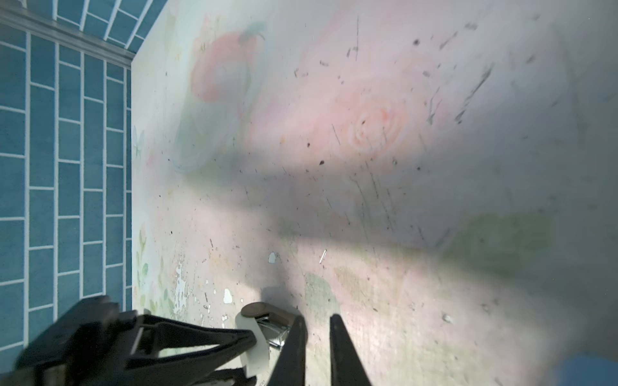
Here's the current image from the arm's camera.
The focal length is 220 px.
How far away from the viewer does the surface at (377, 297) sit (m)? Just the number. 0.144
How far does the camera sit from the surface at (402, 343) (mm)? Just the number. 134
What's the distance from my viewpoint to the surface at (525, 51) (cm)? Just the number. 10.0
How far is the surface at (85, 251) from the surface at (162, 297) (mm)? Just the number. 317
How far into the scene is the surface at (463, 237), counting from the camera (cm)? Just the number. 11.4
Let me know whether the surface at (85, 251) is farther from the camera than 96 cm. No
